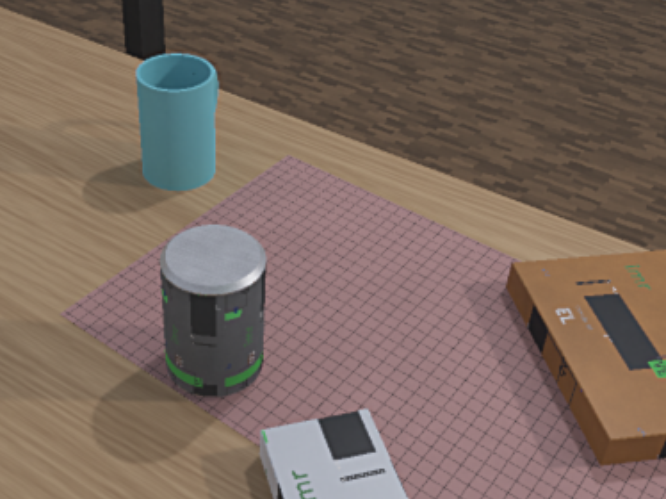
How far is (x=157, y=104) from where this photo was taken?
0.810 meters

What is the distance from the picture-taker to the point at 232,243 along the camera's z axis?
64.1cm

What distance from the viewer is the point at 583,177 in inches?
97.90

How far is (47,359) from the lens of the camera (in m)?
0.692

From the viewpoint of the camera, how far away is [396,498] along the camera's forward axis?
1.932 feet

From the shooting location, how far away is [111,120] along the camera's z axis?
959 millimetres

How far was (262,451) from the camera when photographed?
62.6 cm

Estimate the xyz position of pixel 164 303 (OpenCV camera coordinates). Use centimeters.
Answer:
(-11.8, 3.8, 63.6)

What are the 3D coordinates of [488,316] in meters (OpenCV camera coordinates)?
(0.128, 0.055, 0.764)

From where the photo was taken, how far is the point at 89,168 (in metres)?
0.889

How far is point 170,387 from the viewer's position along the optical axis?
680 millimetres
